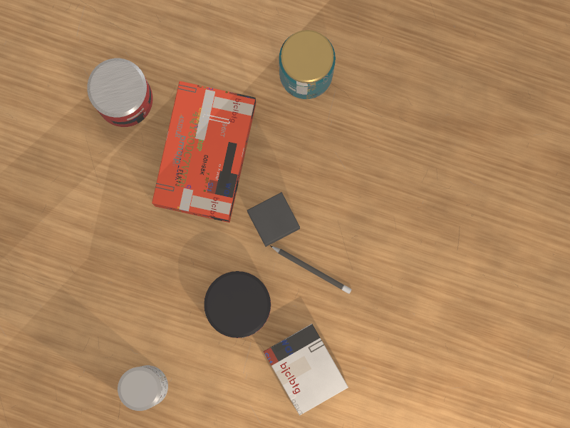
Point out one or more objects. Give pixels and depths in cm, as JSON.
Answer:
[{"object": "pen", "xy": [312, 269], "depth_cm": 226.3}]

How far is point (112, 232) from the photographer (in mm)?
2273

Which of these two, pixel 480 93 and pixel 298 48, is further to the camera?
pixel 480 93

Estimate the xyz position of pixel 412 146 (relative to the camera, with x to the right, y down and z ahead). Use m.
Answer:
(0.165, -0.087, 2.281)

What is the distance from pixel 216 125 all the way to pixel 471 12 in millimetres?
370

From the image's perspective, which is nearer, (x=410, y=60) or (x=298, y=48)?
(x=298, y=48)

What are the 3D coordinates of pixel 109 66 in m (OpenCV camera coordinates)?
(-0.218, -0.182, 2.177)

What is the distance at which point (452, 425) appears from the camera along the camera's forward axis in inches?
88.81

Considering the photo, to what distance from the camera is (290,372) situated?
7.327ft

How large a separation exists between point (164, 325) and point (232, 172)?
0.22 metres

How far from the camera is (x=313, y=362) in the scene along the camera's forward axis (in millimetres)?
2234

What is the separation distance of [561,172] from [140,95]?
0.56m

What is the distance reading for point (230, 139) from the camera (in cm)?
222.4

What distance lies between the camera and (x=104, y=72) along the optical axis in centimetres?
217.7

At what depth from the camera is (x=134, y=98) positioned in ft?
7.13

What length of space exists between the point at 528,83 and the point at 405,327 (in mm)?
356

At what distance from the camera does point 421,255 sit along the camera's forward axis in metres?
2.27

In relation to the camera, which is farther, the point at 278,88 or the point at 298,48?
the point at 278,88
